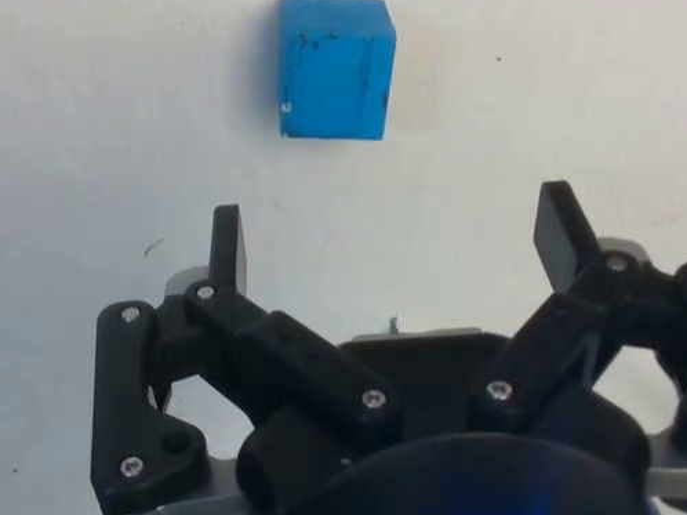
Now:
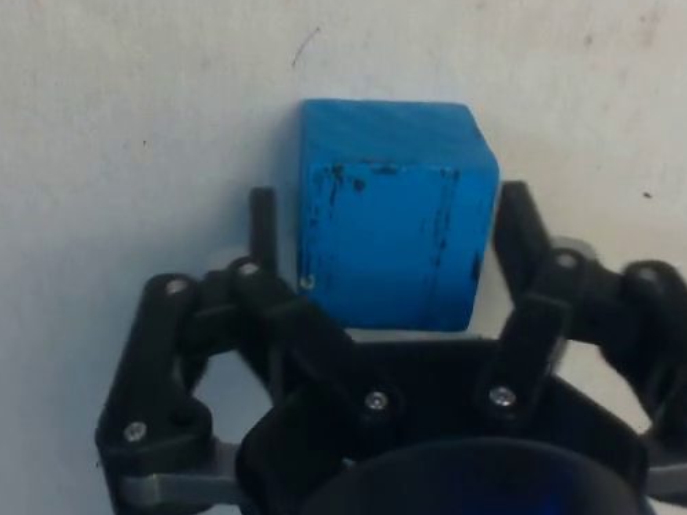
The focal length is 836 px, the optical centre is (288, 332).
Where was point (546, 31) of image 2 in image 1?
out of view
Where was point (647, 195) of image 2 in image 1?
[499, 58]
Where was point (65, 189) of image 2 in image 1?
[129, 55]
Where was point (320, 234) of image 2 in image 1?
[293, 76]
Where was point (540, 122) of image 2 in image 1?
[430, 10]
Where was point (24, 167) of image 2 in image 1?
[103, 40]
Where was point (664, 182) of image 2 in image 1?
[509, 51]
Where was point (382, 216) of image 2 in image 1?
[330, 64]
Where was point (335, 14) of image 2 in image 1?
out of view
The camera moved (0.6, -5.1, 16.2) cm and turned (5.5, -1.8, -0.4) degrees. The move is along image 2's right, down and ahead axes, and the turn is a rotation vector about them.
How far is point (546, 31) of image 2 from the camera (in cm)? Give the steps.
Same point in image 1: out of view, so can't triangulate
Depth by eye ~ 23.9 cm
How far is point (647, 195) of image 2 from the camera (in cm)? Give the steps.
Same point in image 1: (499, 58)
Lens distortion: small
With the camera's turn undone = (499, 58) rotated by (-5.5, 1.8, 0.4) degrees = (523, 144)
Disparity in x = 523 - 647 = -124 px
Pixels from centre = 523 - 288 = 235 px
Depth = (focal length * move right - pixels from centre * move ahead) / disparity = (836 * 0.6 - 235 * 16.2) / (-124) = (501.6 - 3807) / (-124) = -3305.4 / (-124) = 26.7 cm
